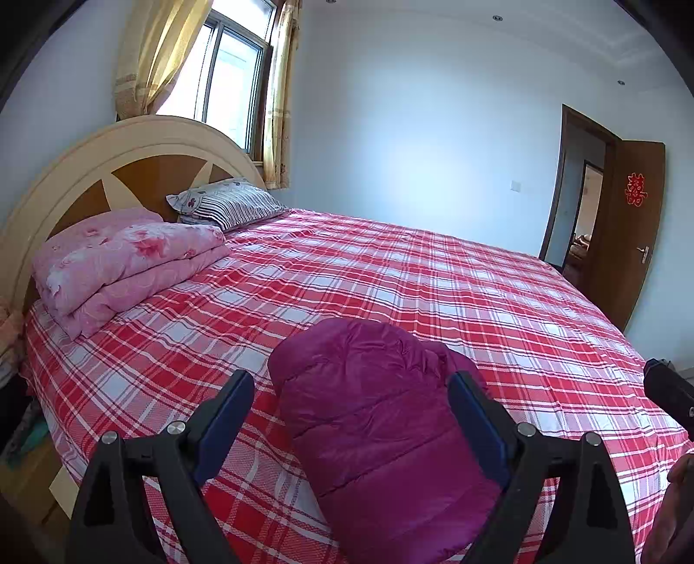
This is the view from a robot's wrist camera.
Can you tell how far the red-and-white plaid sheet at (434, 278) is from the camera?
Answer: 78.5 centimeters.
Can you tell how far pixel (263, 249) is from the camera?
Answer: 85.0 centimeters.
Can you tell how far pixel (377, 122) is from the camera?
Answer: 194.4 centimeters.
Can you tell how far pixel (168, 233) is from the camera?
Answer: 55.4 centimeters.
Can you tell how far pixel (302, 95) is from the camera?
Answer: 190.6 centimeters.
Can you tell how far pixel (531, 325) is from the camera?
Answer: 57.9 centimeters.
